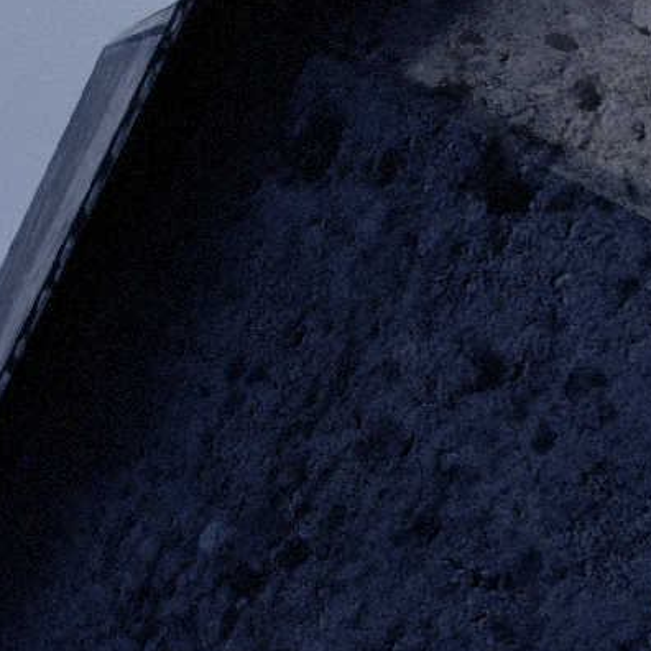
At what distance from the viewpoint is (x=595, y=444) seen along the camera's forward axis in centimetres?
228

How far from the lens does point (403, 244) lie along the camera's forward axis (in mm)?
2490

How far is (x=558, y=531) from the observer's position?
7.56 feet

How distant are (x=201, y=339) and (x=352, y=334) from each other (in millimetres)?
812

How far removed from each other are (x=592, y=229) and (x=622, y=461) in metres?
0.93

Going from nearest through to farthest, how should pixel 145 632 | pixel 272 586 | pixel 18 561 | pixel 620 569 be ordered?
pixel 620 569, pixel 272 586, pixel 145 632, pixel 18 561

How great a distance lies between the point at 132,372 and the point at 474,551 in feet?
6.37

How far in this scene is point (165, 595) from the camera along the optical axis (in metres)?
2.77

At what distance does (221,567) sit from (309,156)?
7.08ft

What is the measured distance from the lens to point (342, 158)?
2.57 m

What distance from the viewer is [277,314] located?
264 centimetres

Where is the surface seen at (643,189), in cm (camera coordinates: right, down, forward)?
(125, -54, 235)

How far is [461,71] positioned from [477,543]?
217cm

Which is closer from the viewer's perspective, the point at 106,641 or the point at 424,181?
the point at 424,181

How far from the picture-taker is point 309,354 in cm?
259

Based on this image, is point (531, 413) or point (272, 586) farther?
point (272, 586)

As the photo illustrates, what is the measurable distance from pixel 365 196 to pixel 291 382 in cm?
95

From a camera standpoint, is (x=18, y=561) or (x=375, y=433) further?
(x=18, y=561)

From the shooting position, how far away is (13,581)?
3051mm

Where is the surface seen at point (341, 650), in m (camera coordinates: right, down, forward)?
(0.07, 1.58, 2.52)

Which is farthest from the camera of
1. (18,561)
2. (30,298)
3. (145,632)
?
(30,298)

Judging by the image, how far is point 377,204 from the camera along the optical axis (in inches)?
99.4

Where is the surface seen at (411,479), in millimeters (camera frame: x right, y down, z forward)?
(378, 706, 2454)
